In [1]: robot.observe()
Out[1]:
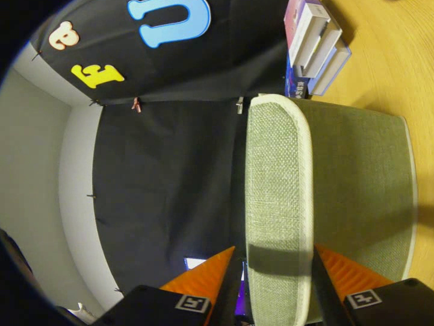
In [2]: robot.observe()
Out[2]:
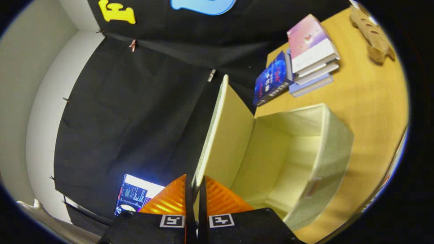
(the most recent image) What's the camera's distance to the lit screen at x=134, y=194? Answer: 28.2 inches, roughly.
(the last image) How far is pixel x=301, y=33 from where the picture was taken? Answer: Pixel x=301, y=33 sits about 13.3 inches away.
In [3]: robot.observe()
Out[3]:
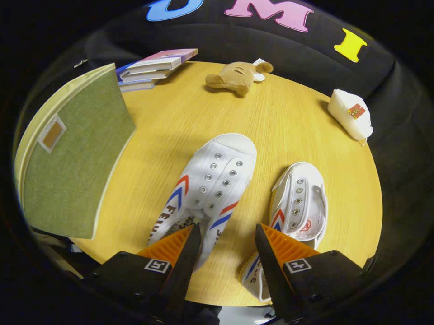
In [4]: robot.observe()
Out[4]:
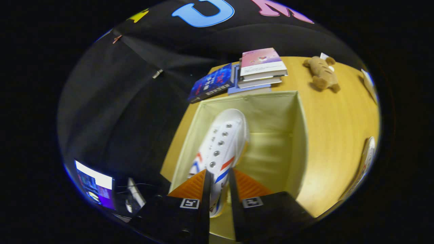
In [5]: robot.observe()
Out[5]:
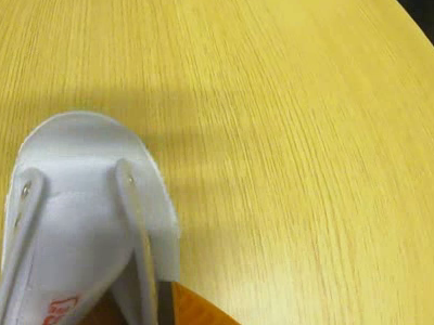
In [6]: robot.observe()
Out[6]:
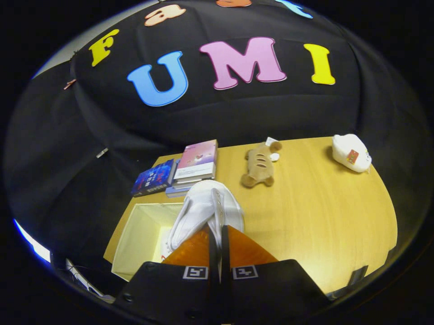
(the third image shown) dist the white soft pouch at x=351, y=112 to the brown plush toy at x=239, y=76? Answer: roughly 12.9 inches
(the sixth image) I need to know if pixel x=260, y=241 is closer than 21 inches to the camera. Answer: Yep.
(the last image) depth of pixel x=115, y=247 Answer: About 16.8 inches.
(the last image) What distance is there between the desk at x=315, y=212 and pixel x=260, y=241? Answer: The distance is about 7.6 inches.
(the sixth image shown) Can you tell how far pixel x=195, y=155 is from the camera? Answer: 25.1 inches, roughly.
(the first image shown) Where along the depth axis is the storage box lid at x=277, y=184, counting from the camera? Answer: About 4.9 inches.
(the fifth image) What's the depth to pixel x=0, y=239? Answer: About 6.8 inches from the camera.
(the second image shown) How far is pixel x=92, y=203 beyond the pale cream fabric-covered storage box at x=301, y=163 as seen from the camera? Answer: Around 15.0 inches, I think.
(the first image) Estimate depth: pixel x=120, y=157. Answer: Approximately 49.7 inches.
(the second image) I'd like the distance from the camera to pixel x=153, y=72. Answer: Close to 38.7 inches.
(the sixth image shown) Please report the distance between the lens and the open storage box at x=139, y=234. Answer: I'd estimate 13.2 inches.
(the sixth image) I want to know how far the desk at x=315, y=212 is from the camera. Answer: About 13.7 inches.
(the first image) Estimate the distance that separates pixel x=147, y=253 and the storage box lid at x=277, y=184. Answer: About 50.4 inches.
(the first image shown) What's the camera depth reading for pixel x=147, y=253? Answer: Close to 43.6 inches.
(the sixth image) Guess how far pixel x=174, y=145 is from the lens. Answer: Pixel x=174, y=145 sits about 36.4 inches away.
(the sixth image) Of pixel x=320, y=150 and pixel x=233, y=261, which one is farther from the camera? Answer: pixel x=320, y=150
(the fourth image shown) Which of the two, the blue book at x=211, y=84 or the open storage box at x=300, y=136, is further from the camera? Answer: I think the blue book.
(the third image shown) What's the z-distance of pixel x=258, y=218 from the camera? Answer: Estimated at 7.6 inches.
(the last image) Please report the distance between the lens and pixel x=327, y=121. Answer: The depth is 25.2 inches.
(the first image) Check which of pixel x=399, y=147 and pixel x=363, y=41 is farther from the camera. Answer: My answer is pixel x=363, y=41.
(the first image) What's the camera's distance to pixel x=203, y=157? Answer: About 44.1 inches from the camera.
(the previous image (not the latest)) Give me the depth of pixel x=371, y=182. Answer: It's about 9.2 inches away.
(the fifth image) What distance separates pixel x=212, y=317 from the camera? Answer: About 4.5 inches.
